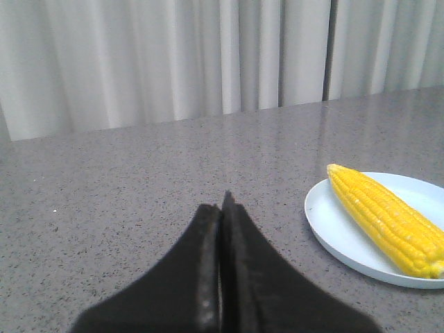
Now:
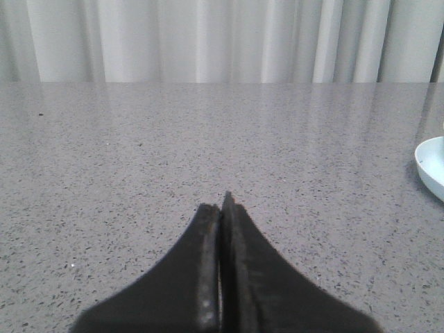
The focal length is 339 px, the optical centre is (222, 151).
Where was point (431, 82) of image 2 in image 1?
[323, 101]
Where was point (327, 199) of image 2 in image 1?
hidden
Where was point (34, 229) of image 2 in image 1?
out of view
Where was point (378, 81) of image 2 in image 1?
[280, 106]
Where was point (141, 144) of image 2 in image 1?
[57, 228]
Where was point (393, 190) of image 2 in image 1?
[290, 243]
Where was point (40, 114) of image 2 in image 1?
out of view
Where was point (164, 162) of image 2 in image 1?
[83, 249]
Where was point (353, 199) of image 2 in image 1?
hidden
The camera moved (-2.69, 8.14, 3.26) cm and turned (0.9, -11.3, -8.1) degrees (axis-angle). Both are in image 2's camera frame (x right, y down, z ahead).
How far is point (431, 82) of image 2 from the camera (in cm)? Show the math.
Match in image 1: (323, 101)
Lens distortion: small
Corrected for the turn = (323, 101) rotated by (-0.9, 11.3, 8.1) degrees = (407, 123)
Shift in y = 123 - 82 = 41 px
Pixels from centre = 123 - 151 = -28 px
Depth = (focal length × move down - pixels from centre × move ahead) / shift = (339 × 8.14 - (-28) × 3.26) / 41 = (2759.46 - (-91.28)) / 41 = 2850.74 / 41 = 69.5 cm
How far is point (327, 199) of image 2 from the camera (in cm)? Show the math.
Match in image 1: hidden, so can't triangulate
Estimated depth ≈ 28.9 cm
